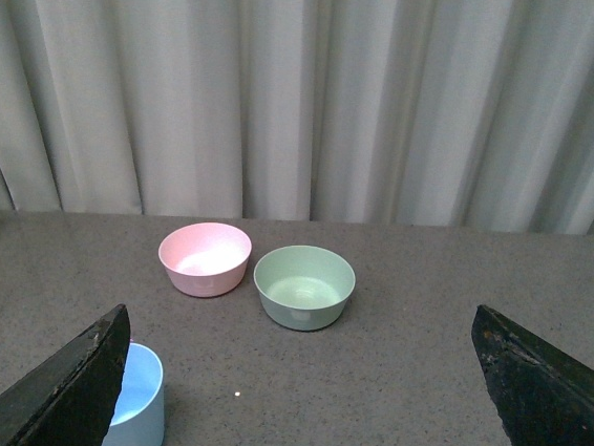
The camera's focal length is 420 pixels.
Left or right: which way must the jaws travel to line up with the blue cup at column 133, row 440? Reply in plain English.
Confirmed: left.

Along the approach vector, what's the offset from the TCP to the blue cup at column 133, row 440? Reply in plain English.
Approx. 11.3 centimetres.

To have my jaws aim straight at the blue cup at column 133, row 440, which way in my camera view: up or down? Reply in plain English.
Direction: down.

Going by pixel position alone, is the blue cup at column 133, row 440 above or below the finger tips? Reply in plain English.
The blue cup at column 133, row 440 appears below the finger tips in the image.

